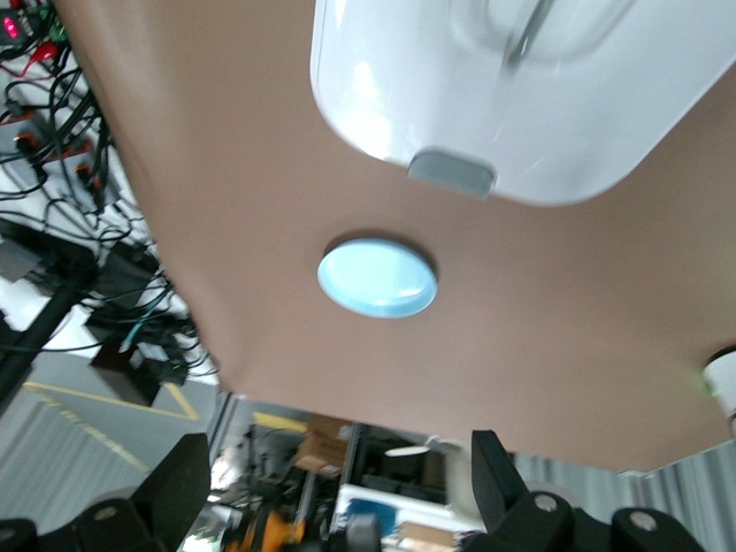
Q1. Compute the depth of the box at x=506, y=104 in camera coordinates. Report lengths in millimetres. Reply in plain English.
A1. The depth of the box at x=506, y=104 is 287 mm.

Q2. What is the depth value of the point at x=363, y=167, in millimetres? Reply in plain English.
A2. The camera sees the point at x=363, y=167 at a depth of 544 mm.

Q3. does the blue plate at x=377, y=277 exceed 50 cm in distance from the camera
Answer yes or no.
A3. Yes.

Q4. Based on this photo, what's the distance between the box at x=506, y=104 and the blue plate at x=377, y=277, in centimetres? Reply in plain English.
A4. The box at x=506, y=104 and the blue plate at x=377, y=277 are 43.9 cm apart.

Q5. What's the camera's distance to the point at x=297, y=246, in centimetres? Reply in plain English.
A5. The distance from the camera to the point at x=297, y=246 is 68.8 cm.

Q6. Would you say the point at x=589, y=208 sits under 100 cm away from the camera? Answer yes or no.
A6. Yes.

